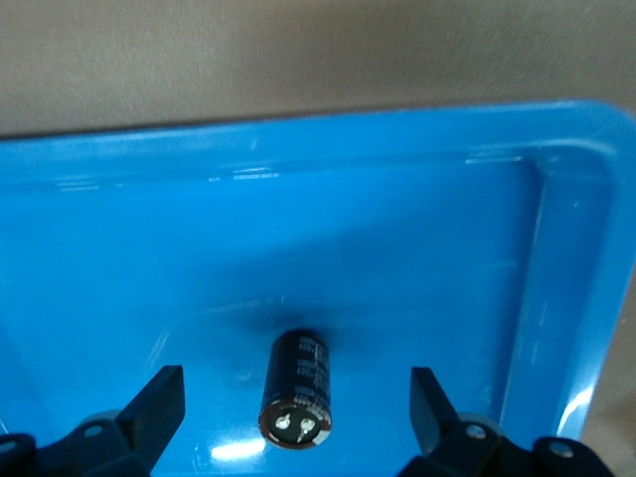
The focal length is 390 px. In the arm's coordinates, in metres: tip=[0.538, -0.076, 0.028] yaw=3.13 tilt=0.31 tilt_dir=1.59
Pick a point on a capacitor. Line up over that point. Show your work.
Capacitor: pixel (297, 388)
Going straight down, the gripper lands at: (296, 388)
Gap right in the image ≈ 0.001 m
Gap up in the image ≈ 0.009 m
Image right, in the arm's axes = (cos(yaw), sin(yaw)) = (cos(3.13), sin(3.13)) = (-1.000, 0.012)
Image up, in the arm's axes = (-sin(yaw), cos(yaw)) = (-0.012, -1.000)
Move = gap right × image right + gap up × image up = 0.001 × (-1.000, 0.012) + 0.009 × (-0.012, -1.000) = (-0.001, -0.009) m
Goal = tip + move = (0.538, -0.076) + (-0.001, -0.009) = (0.537, -0.085) m
Distance to move = √((-0.001)² + (-0.009)²) = 0.009 m
Lined up before moving (within 0.02 m)? 0.009 < 0.02, so yes
